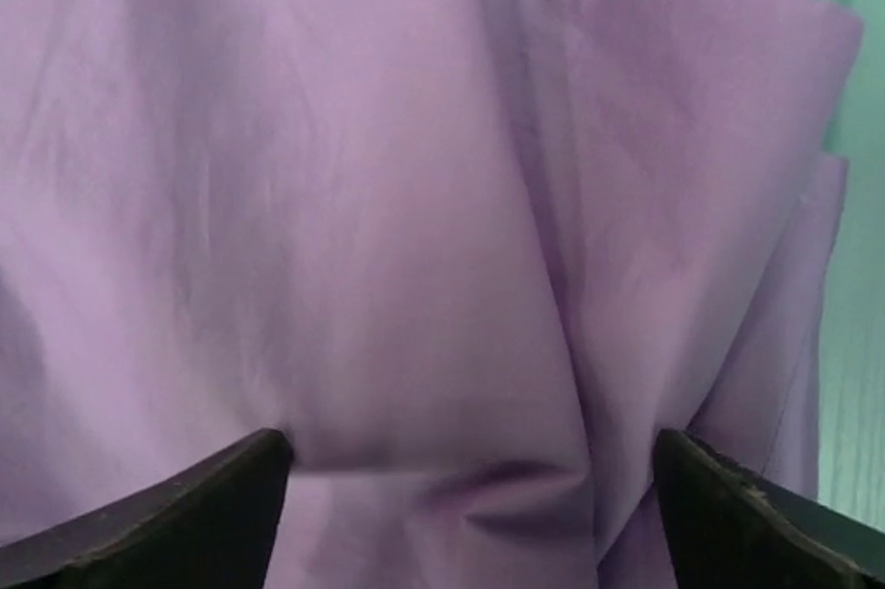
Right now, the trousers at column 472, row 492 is 1.1 cm from the gripper tips.
